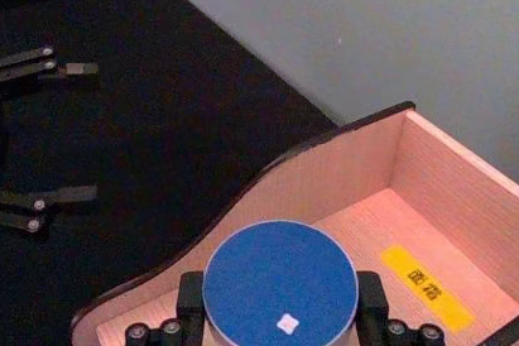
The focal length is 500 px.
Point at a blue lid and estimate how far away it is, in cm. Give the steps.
Pixel: (280, 284)
Opposite edges: (203, 289), (356, 289)
Apparent size = 356 - 203 = 153 px
True size: about 4.6 cm
Distance from the camera = focal length * true size / apparent size = 500 * 4.6 / 153 = 15.0 cm
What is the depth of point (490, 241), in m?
0.228
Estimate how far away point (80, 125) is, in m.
0.470
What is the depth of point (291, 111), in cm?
48.8
